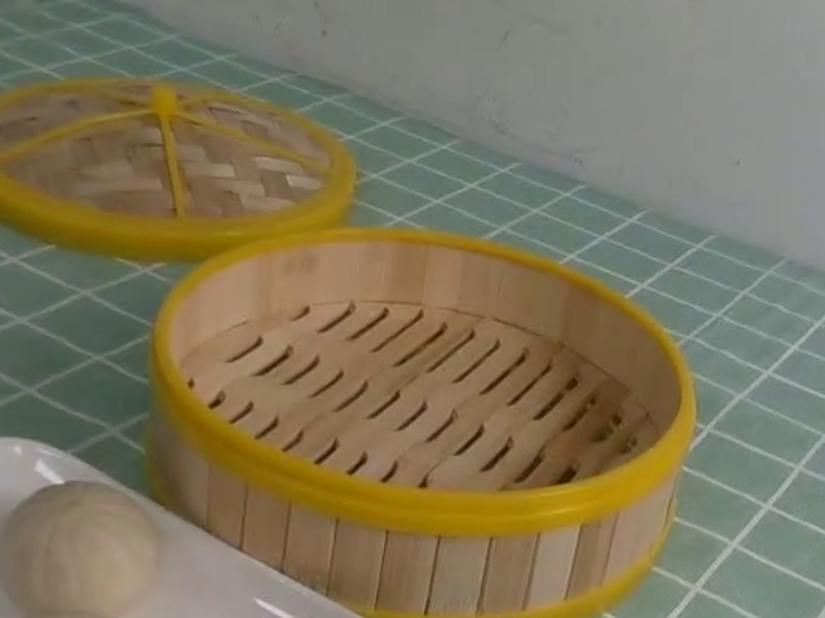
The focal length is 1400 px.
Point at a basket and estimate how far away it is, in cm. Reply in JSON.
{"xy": [423, 398], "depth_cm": 61.9}
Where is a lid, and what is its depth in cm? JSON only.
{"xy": [156, 170], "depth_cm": 78.2}
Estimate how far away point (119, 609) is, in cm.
48.7
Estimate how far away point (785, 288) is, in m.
0.86
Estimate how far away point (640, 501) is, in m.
0.53
